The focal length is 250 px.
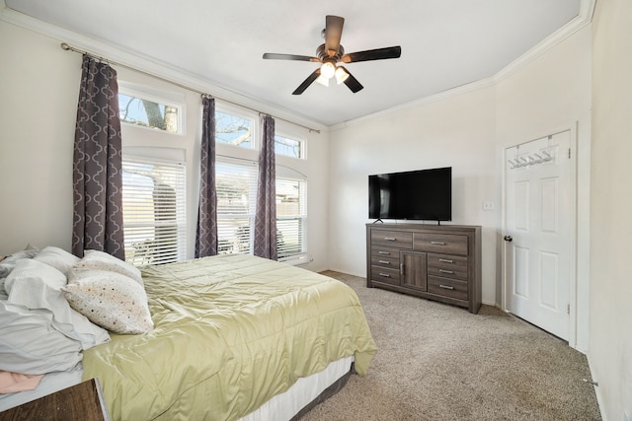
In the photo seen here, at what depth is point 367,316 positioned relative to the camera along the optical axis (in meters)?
2.99

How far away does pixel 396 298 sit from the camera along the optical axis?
3.59 meters

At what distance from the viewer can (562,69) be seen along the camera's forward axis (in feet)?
8.14

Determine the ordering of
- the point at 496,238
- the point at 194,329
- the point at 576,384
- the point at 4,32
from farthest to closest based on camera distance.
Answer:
1. the point at 496,238
2. the point at 4,32
3. the point at 576,384
4. the point at 194,329

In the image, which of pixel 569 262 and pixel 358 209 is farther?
pixel 358 209

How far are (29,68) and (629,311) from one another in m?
4.50

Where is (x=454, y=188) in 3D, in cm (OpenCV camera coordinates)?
(202, -32, 365)

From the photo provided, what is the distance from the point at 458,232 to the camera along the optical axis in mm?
3135

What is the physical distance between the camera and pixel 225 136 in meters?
3.70

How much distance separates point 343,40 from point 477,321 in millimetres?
3367

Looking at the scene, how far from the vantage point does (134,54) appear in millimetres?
2771

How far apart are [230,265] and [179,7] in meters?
2.34

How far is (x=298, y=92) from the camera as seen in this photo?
113 inches

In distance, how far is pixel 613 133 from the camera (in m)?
1.40

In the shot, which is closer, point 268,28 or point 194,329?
point 194,329

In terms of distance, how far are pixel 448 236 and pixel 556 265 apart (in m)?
1.02

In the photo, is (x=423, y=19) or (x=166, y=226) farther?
(x=166, y=226)

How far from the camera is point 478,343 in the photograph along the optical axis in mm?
2375

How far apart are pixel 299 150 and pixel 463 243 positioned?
317 cm

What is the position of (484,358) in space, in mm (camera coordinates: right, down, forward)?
(1437, 1264, 2145)

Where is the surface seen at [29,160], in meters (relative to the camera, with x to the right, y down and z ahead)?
(-2.62, -0.46, 2.29)

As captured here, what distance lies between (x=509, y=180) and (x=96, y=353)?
3.97 meters

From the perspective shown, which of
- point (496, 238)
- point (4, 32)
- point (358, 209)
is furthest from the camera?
point (358, 209)
